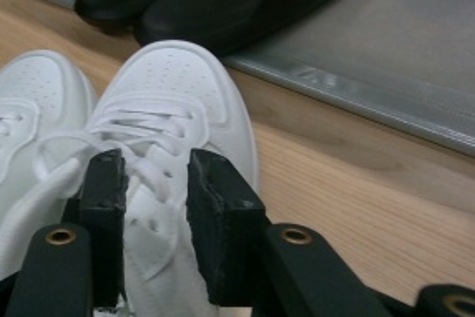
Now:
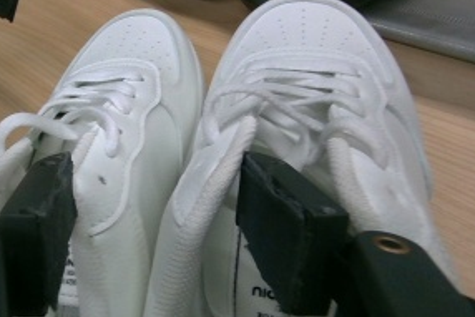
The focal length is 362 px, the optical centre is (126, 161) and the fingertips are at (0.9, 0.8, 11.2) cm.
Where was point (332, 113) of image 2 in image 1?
[148, 153]
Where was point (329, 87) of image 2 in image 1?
[160, 128]
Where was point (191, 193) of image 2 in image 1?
[3, 226]
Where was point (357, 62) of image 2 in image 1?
[196, 104]
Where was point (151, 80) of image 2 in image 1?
[30, 119]
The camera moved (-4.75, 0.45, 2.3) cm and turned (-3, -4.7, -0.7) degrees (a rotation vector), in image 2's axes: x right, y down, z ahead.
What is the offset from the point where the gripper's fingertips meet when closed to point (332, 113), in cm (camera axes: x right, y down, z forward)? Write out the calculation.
Same point in image 1: (148, 153)
Lens distortion: small
Without the rotation = (148, 153) rotated by (3, 4.7, 0.7) degrees = (178, 134)
Parallax in x = 178 - 332 = -154 px
Pixels from centre = 178 - 126 = 52 px
Depth = (focal length * move right - pixels from centre * move ahead) / parallax = (362 * (-4.75) - 52 * 2.3) / (-154) = (-1719.5 - 119.6) / (-154) = -1839.1 / (-154) = 11.9 cm
Right of the camera = (x - centre x) * depth / focal length = (332 - 126) * 11.9 / 362 = 6.8 cm
Down from the camera = (y - centre y) * depth / focal length = (113 - 161) * 11.9 / 362 = -1.6 cm
From the fingertips = (right, down, depth) - fingertips = (6.8, -1.6, 11.9) - (0.9, 0.8, 11.2) = (5.9, -2.4, 0.7) cm
Between the fingers? no
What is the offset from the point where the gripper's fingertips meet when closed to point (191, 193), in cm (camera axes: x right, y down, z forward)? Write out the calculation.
Same point in image 1: (3, 226)
Lens distortion: small
Without the rotation = (3, 226) rotated by (3, 4.7, 0.7) degrees = (35, 204)
Parallax in x = 35 - 191 = -156 px
Pixels from centre = 35 - 126 = -91 px
Depth = (focal length * move right - pixels from centre * move ahead) / parallax = (362 * (-4.75) - (-91) * 2.3) / (-156) = (-1719.5 - (-209.3)) / (-156) = -1510.2 / (-156) = 9.7 cm
Right of the camera = (x - centre x) * depth / focal length = (191 - 126) * 9.7 / 362 = 1.7 cm
Down from the camera = (y - centre y) * depth / focal length = (193 - 161) * 9.7 / 362 = 0.9 cm
From the fingertips = (right, down, depth) - fingertips = (1.7, 0.9, 9.7) - (0.9, 0.8, 11.2) = (0.8, 0.1, -1.5) cm
Between the fingers? yes
